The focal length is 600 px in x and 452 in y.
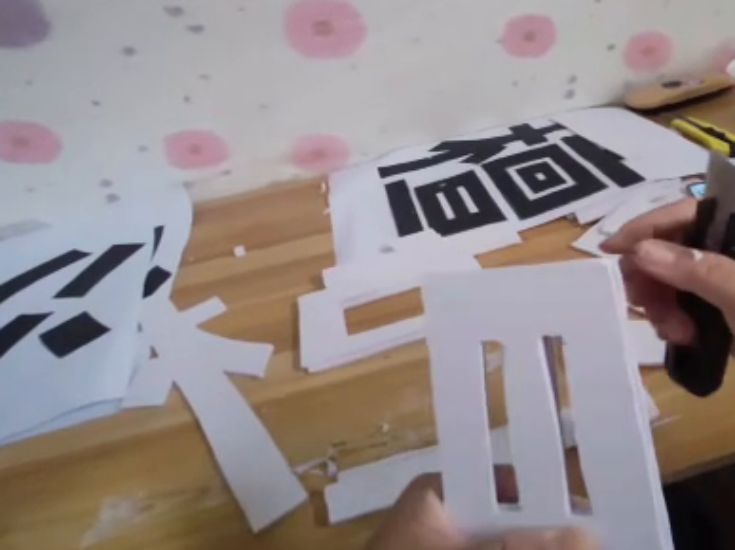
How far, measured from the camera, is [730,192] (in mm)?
183

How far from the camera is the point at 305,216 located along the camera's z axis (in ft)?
2.35

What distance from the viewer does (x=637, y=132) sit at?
24.65 inches

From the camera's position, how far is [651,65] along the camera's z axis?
2.283 feet

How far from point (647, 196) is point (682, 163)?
0.282 feet

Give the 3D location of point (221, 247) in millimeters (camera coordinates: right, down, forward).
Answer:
(-151, -46, 707)

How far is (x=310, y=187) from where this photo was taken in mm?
776

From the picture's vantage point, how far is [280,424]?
459 mm

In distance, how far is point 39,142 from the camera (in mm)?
747

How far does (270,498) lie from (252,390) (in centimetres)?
10.8

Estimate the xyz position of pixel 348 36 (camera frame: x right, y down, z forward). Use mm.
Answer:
(-25, -364, 658)

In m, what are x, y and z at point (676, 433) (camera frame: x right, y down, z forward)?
(0.182, 0.123, 0.353)

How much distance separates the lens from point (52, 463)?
507 millimetres

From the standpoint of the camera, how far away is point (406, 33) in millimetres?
657
